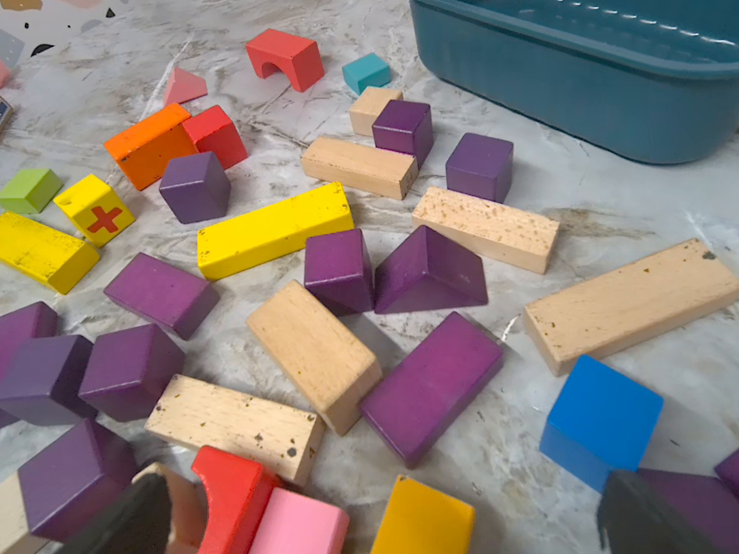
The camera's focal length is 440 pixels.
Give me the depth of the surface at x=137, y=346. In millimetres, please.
208 mm
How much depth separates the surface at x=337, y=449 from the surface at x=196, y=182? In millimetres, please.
79 mm
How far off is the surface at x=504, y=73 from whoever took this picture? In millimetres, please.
268 mm
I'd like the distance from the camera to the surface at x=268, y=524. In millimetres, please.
165 mm
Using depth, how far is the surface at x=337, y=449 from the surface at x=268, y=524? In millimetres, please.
38 mm
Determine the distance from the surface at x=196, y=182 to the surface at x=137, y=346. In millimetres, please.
105 mm
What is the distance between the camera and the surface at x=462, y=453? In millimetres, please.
182 mm
